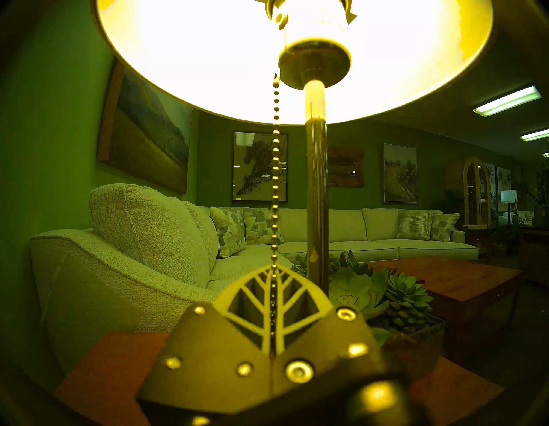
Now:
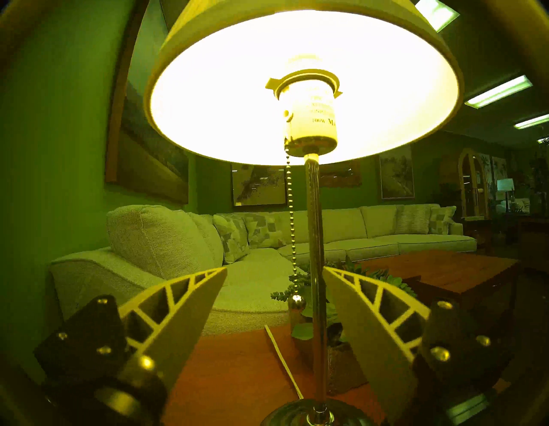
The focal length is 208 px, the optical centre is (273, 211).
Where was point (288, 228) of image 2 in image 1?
[287, 226]
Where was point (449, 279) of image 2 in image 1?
[452, 286]
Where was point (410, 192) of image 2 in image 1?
[413, 197]
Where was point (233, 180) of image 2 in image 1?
[234, 176]
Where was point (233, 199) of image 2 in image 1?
[233, 194]
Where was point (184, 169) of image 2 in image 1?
[183, 159]
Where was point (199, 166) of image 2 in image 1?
[201, 160]
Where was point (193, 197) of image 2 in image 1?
[192, 188]
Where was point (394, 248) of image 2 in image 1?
[394, 252]
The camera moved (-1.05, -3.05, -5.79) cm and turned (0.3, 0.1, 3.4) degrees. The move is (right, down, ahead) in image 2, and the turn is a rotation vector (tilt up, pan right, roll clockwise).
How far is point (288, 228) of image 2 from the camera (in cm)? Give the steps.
Match in image 1: (287, 226)
Lens distortion: small
Without the rotation = (287, 226) rotated by (-0.3, -0.1, -3.4) degrees = (288, 226)
Parallax in y = 226 - 228 = -2 px, too small to triangulate
Depth ≈ 255.3 cm
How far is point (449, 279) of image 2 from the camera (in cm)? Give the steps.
Match in image 1: (452, 286)
Lens distortion: too large to triangulate
Depth ≈ 105.5 cm
